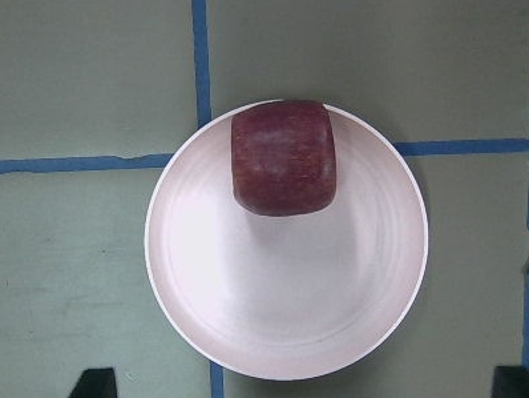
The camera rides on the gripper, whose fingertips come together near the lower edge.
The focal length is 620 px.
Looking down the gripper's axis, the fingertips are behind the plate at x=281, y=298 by 0.292 m.
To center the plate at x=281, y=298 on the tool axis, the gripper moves 0.001 m left and 0.071 m down.
